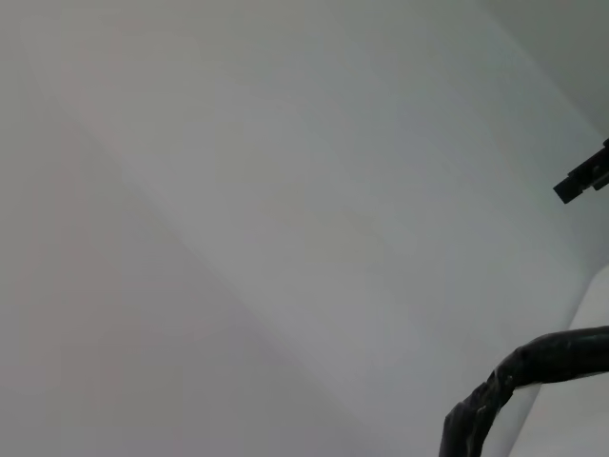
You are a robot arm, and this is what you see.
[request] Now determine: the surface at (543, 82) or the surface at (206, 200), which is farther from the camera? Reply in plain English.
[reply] The more distant is the surface at (543, 82).
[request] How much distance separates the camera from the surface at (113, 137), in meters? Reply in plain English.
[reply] Looks like 0.453 meters.
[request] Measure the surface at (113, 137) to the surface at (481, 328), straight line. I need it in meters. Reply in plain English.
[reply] ~0.384 meters
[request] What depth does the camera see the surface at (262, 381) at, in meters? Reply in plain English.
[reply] About 0.436 meters.
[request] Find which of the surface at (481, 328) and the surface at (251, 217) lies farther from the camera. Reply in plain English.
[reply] Farther: the surface at (481, 328)
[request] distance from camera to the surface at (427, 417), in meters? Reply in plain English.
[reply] Somewhere near 0.503 meters.
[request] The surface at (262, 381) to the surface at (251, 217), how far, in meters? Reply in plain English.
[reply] It comes to 0.139 meters.
